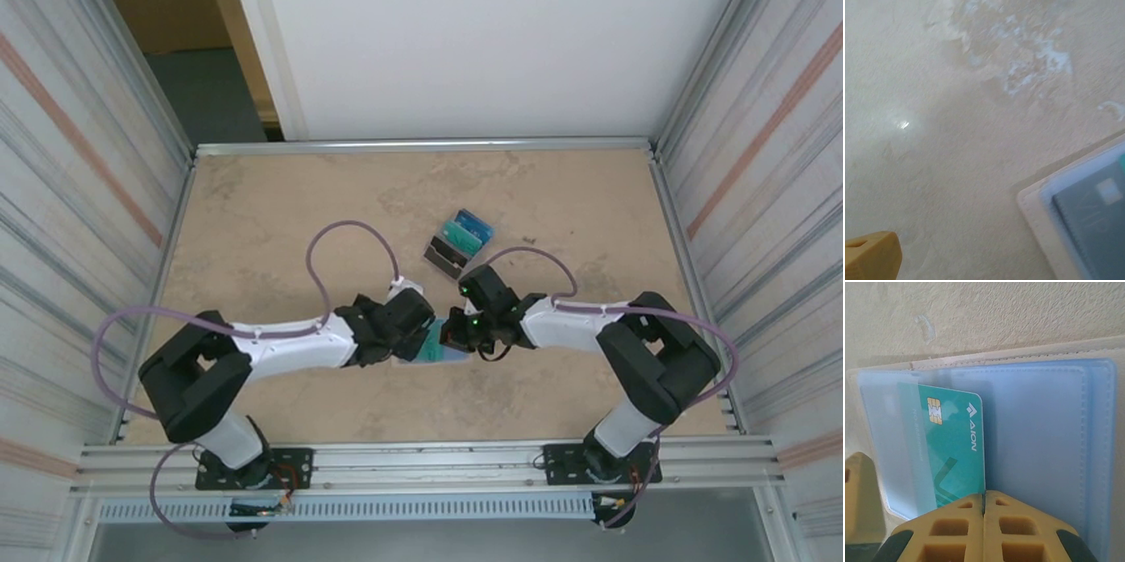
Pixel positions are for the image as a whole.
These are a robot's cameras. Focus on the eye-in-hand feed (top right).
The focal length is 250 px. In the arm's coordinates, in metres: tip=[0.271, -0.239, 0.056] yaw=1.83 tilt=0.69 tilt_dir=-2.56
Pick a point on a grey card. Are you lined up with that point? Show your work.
Grey card: pixel (1110, 233)
Where the gripper would land if lowered straight down: (1039, 226)
Gap right in the picture: about 0.035 m
Gap up in the picture: about -0.001 m
Picture right, in the arm's axes = (cos(yaw), sin(yaw)) = (cos(1.83), sin(1.83)) = (-0.256, 0.967)
Picture up, in the arm's axes = (-sin(yaw), cos(yaw)) = (-0.967, -0.256)
Move = gap right * picture right + gap up * picture up = 0.035 * (-0.256, 0.967) + (-0.001) * (-0.967, -0.256) = (-0.008, 0.034) m
Goal = tip + move = (0.271, -0.239) + (-0.008, 0.034) = (0.263, -0.205) m
Length of the move = sqrt((-0.008)^2 + 0.034^2) = 0.035 m
Lined up (within 0.02 m)? 0.035 >= 0.02, so no
